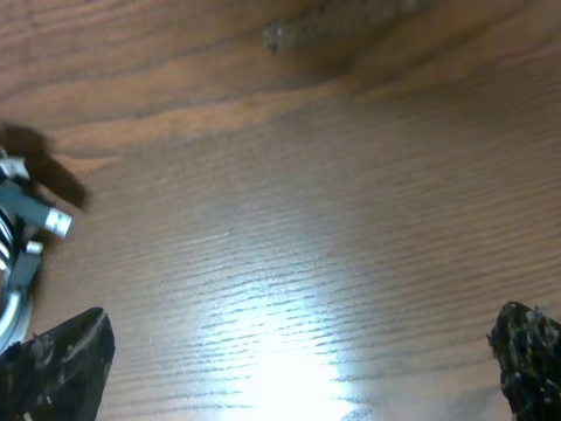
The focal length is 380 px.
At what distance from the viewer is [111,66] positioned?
0.217 meters

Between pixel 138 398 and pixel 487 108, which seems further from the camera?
pixel 138 398

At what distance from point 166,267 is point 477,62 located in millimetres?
209

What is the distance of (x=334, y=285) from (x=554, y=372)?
0.152 m

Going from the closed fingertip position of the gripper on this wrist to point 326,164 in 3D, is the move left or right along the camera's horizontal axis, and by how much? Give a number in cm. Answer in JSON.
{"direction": "right", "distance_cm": 2.2}

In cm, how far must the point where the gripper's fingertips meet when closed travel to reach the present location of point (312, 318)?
13.5

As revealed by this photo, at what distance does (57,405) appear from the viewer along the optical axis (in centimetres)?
8.0

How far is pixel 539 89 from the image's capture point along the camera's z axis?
0.193m

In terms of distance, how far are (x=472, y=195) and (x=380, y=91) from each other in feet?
0.252

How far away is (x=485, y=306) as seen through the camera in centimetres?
21.3

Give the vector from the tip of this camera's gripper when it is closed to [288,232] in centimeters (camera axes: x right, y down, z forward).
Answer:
(0.1, -2.2, 12.5)

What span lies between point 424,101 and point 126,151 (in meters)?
0.170

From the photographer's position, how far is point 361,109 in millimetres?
205

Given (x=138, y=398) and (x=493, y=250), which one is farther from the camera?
(x=138, y=398)

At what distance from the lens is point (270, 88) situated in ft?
0.686

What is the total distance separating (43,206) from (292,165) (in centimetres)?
14.8

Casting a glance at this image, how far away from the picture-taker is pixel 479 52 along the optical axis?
194mm

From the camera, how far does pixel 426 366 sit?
222 mm

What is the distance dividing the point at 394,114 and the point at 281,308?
0.129m

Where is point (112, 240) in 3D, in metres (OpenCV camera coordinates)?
(-0.101, 0.018, 0.232)

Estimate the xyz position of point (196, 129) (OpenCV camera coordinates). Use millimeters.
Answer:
(-47, -46, 217)

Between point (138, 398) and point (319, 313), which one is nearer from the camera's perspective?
point (319, 313)

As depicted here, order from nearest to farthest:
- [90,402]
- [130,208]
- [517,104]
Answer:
[90,402], [517,104], [130,208]

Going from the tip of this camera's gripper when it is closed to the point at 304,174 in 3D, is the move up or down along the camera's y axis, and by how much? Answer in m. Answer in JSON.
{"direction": "up", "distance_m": 0.055}

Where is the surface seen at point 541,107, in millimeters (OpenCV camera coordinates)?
(139, -55, 194)

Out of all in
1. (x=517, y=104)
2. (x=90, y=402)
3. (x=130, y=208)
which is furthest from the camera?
(x=130, y=208)

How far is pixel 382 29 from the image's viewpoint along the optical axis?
19.8 centimetres
